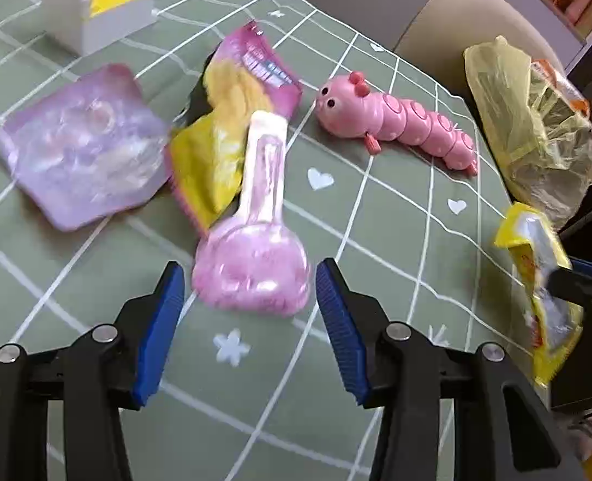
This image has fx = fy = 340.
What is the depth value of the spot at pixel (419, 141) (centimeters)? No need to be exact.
about 21 centimeters

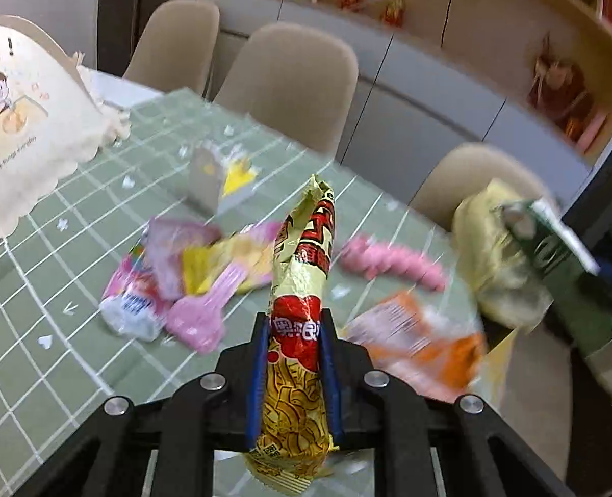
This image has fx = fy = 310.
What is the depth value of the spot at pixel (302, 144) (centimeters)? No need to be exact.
about 97 centimeters

